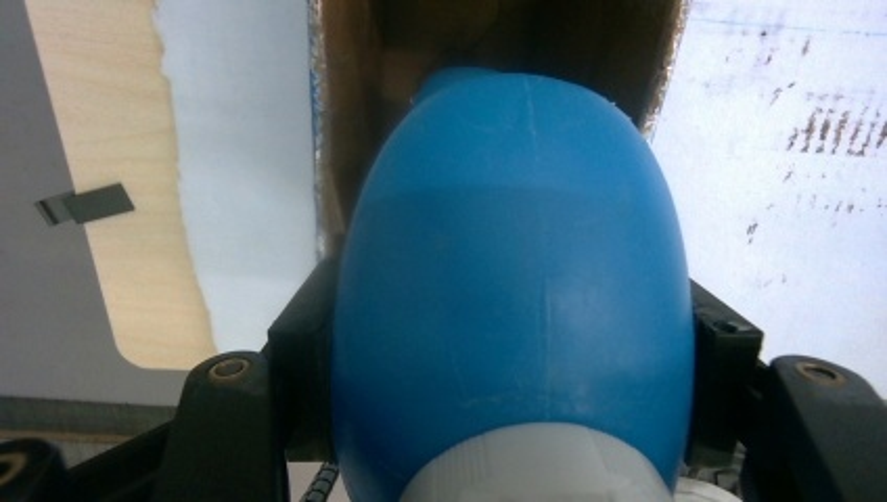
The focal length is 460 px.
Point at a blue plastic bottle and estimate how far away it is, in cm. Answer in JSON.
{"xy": [513, 308], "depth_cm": 6.5}
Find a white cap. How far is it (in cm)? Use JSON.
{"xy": [536, 463], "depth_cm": 5.5}
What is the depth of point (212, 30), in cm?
27.2
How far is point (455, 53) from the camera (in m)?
0.28
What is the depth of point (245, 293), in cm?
34.5
